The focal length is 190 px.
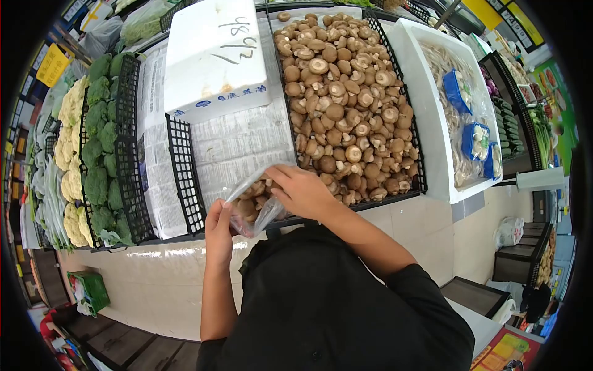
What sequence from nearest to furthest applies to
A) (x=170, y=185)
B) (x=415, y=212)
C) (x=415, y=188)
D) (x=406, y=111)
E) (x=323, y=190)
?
(x=323, y=190)
(x=406, y=111)
(x=170, y=185)
(x=415, y=188)
(x=415, y=212)

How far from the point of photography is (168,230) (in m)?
0.494

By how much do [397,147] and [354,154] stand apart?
131mm

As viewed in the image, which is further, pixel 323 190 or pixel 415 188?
pixel 415 188

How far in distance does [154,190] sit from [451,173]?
0.885m

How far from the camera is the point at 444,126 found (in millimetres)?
379

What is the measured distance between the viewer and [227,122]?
0.538 m

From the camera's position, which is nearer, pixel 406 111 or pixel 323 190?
pixel 323 190

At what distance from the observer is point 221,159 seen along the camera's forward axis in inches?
21.62

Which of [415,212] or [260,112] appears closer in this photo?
[260,112]

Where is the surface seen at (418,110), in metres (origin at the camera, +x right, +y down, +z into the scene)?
(0.385, -0.250, 0.461)

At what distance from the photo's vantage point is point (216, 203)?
1.121ft

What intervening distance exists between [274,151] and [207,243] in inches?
13.14

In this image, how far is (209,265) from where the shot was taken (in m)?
0.311

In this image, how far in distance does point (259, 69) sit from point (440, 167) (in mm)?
540

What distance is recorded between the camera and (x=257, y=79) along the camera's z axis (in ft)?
1.193

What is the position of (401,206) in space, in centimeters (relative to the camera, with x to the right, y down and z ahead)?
(94.2, 14.0, 148.3)

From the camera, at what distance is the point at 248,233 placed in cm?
35.5

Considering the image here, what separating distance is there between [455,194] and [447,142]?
154 millimetres

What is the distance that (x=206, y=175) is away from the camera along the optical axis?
54.9 cm

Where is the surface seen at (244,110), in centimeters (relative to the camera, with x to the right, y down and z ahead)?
(-15.0, -24.6, 53.1)

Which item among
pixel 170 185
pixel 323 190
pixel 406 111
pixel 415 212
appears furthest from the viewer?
pixel 415 212

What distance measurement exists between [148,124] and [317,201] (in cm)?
60.0
